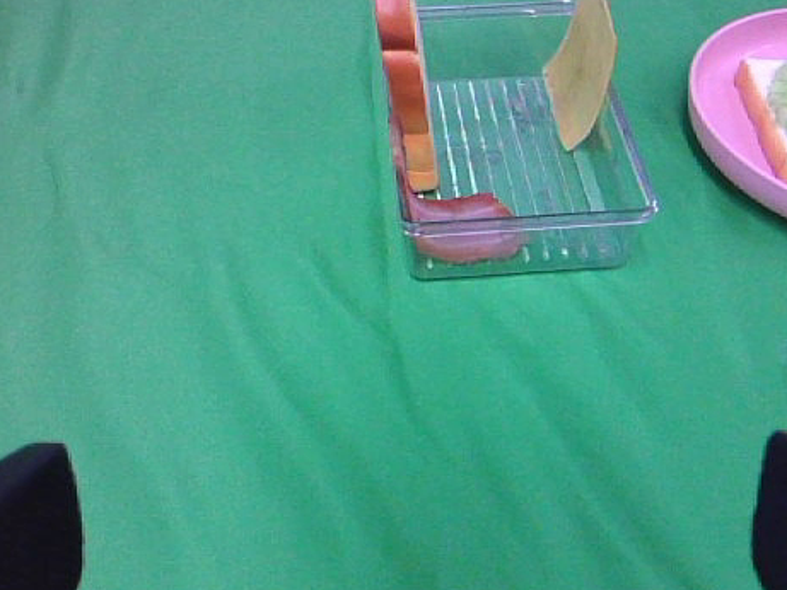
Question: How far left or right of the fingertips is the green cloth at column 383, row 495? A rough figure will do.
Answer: left 12 mm

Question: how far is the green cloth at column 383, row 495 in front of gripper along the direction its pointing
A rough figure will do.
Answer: approximately 218 mm

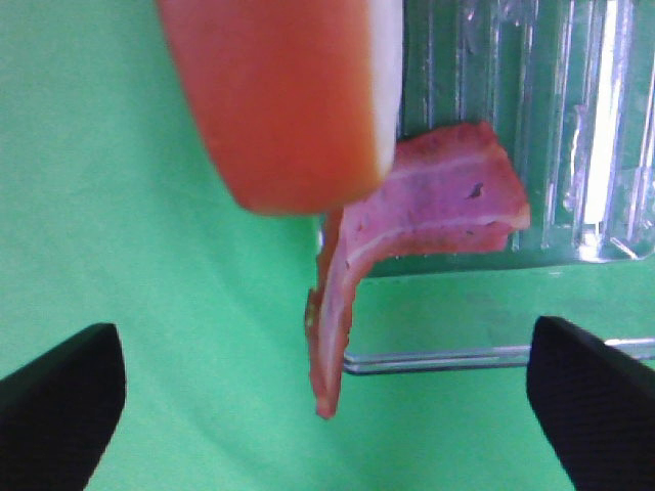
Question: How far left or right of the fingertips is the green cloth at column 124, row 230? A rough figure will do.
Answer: left 75 mm

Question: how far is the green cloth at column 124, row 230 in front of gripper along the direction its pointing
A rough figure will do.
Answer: approximately 79 mm

